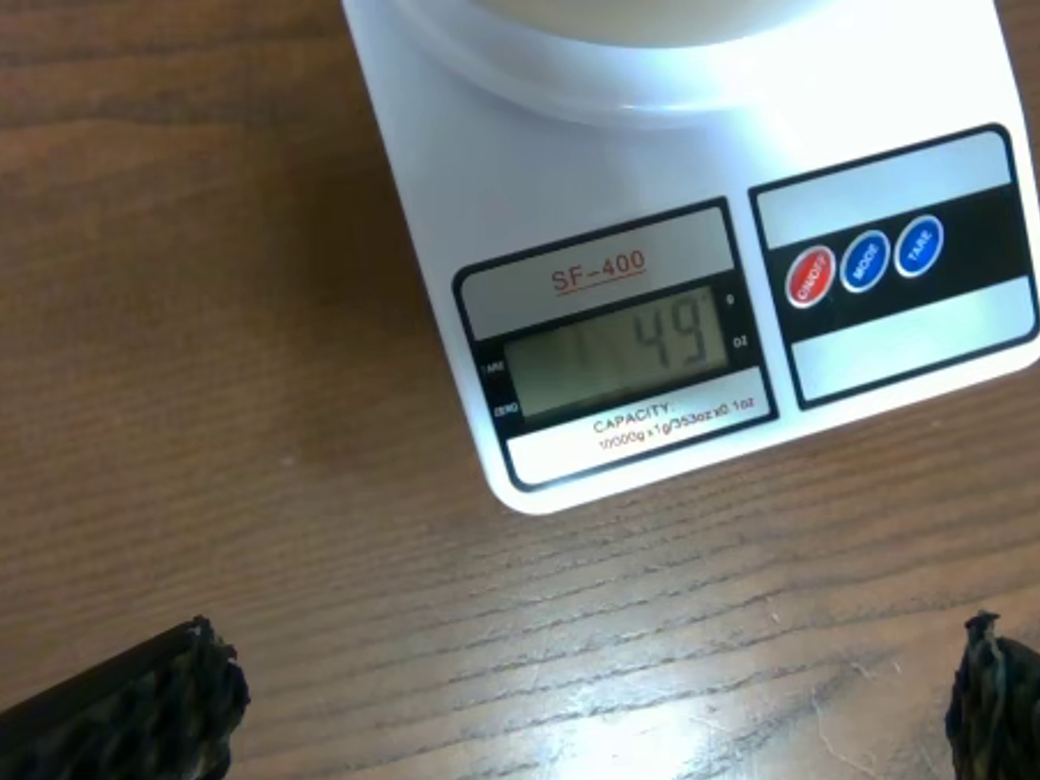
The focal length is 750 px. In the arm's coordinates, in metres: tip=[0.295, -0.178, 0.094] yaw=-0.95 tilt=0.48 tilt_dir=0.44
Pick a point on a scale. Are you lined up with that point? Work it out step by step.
Scale: at (725, 217)
Where the gripper would land: (560, 552)
Error right in the picture ≈ 0.037 m
Error up in the picture ≈ 0.082 m
Picture right, in the arm's axes = (cos(yaw), sin(yaw)) = (cos(-0.95), sin(-0.95)) = (0.582, -0.813)
Picture up, in the arm's axes = (-sin(yaw), cos(yaw)) = (0.813, 0.582)
Move = error right × picture right + error up × picture up = 0.037 × (0.582, -0.813) + 0.082 × (0.813, 0.582) = (0.088, 0.018) m
New position = tip + move = (0.295, -0.178) + (0.088, 0.018) = (0.383, -0.160) m
Length of the move = √(0.088² + 0.018²) = 0.090 m
Lined up (within 0.02 m)? 0.090 ≥ 0.02, so no
